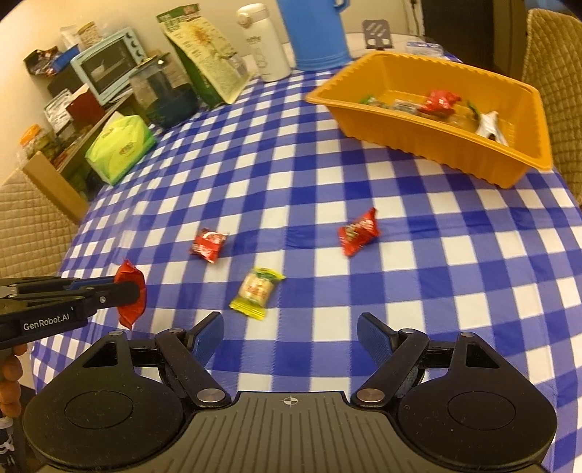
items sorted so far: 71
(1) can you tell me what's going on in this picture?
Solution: a black gripper is over a table with a blue and white checkered cloth, with a few small wrapped items lying on it and an orange bin toward the back.
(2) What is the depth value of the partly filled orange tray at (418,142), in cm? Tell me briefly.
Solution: The camera is 24.9 cm from the partly filled orange tray at (418,142).
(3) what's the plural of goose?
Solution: geese
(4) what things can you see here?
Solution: small wrapped packets, an orange bin, a checkered tablecloth, a black gripper, a blue pitcher, a white bottle and some bags.
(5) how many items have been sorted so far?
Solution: 71 items have been sorted so far.
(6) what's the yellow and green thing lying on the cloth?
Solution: it's a small wrapped packet, maybe a snack or candy.
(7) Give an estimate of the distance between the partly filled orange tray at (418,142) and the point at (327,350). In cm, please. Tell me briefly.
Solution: It comes to 22.5 cm.
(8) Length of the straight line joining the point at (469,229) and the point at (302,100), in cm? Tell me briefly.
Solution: Around 33.8 cm.
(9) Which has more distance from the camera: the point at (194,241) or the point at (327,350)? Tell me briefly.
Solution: The point at (194,241) lies farther out.
